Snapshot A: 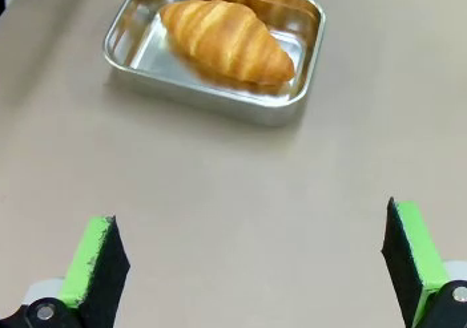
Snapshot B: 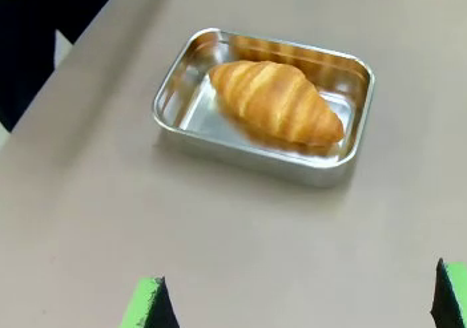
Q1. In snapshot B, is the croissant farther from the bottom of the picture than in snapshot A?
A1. no

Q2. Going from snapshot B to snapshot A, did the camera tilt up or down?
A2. down

